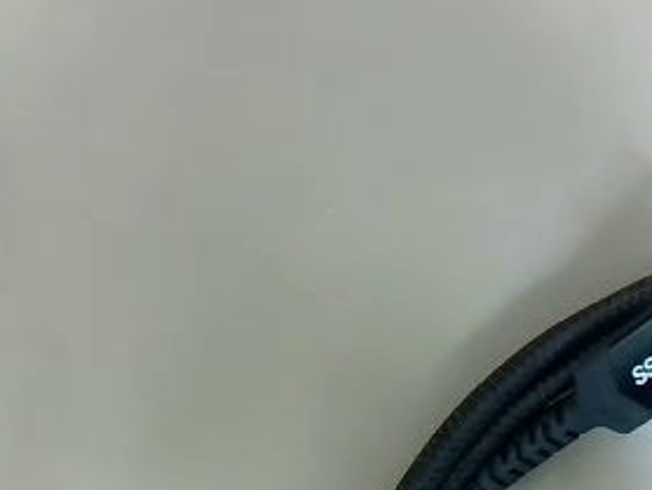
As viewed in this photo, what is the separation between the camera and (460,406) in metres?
0.142

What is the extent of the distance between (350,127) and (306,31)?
0.018 m

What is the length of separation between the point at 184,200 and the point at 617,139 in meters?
0.075

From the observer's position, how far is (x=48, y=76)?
0.467 feet

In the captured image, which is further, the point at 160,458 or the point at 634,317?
the point at 160,458

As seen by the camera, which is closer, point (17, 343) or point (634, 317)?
point (634, 317)

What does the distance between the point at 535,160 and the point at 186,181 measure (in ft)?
0.194

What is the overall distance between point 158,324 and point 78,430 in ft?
0.088

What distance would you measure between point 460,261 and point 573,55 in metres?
0.041

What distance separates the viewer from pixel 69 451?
15.4 cm

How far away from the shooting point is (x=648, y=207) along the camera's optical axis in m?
0.141

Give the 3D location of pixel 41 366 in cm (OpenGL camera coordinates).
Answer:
(-5.3, -2.2, -15.1)

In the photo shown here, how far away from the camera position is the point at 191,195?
0.145 metres

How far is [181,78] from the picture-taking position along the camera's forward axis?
0.465ft

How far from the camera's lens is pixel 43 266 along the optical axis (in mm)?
148

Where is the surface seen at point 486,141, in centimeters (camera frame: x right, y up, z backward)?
(2.7, 1.8, -14.1)

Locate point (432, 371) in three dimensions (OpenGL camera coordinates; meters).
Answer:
(0.019, -0.022, -0.148)

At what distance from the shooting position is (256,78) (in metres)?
0.141

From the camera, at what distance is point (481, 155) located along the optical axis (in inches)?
5.57
